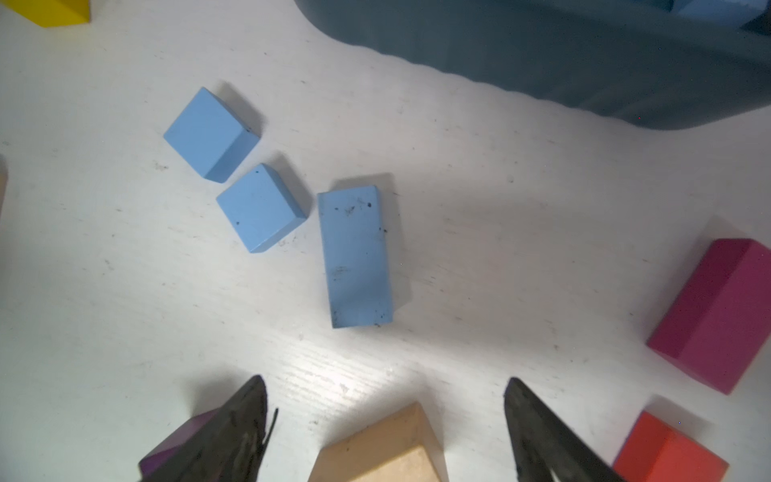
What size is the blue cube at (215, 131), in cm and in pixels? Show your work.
Actual size: about 3.1 cm
Edges: (189, 163), (232, 112)
Size in the image = sqrt((232 - 189)^2 + (163 - 112)^2) = 67 px
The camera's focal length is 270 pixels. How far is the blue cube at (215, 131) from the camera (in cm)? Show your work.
Depth = focal length * actual size / size in the image = 270 * 3.1 / 67 = 12.5 cm
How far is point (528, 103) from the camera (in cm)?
13.6
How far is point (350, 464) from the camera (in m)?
0.119
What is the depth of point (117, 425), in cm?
14.6
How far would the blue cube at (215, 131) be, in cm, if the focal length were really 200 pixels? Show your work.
Depth = focal length * actual size / size in the image = 200 * 3.1 / 67 = 9.3 cm
